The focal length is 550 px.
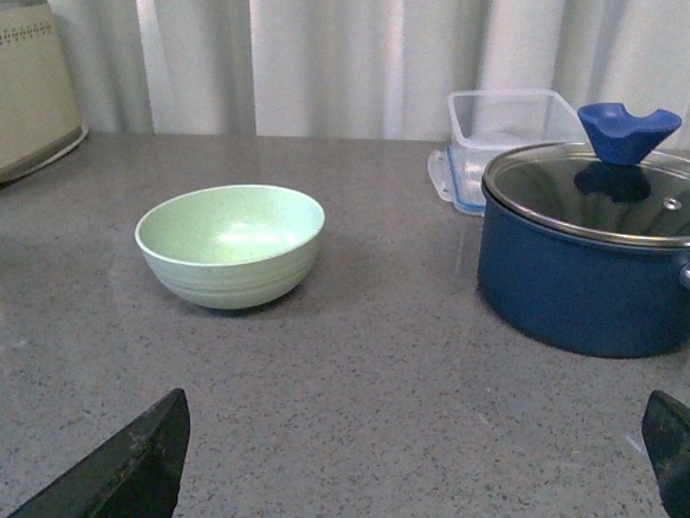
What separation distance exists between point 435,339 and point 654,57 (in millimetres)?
535

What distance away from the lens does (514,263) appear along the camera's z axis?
35.5 cm

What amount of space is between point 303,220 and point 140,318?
14.2 cm

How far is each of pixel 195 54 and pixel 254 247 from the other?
0.395 metres

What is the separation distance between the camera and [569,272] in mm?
325

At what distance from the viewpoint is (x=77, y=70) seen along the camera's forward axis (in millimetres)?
758

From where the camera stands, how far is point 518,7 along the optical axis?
2.162 ft

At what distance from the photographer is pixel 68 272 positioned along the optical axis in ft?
1.488

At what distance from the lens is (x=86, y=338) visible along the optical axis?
14.76 inches

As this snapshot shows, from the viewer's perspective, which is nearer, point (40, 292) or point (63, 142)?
point (40, 292)

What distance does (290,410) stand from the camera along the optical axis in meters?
0.311

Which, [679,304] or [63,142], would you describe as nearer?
[679,304]

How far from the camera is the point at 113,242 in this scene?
1.640ft

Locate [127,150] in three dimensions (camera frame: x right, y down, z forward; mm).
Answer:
(-284, -141, 733)

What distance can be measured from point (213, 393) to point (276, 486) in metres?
0.081

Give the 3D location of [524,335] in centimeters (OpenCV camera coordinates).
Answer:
(12.1, 5.2, 36.9)

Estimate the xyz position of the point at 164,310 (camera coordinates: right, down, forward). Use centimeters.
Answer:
(-13.1, 3.7, 40.2)

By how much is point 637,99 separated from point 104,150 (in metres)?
0.693

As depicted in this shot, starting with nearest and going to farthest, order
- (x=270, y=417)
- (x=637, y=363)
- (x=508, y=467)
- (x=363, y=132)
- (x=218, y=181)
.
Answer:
(x=508, y=467), (x=270, y=417), (x=637, y=363), (x=218, y=181), (x=363, y=132)

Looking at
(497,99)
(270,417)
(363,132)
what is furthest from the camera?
(363,132)

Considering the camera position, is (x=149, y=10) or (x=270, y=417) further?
(x=149, y=10)

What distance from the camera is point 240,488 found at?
26.5 cm

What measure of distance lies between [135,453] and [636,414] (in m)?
0.303
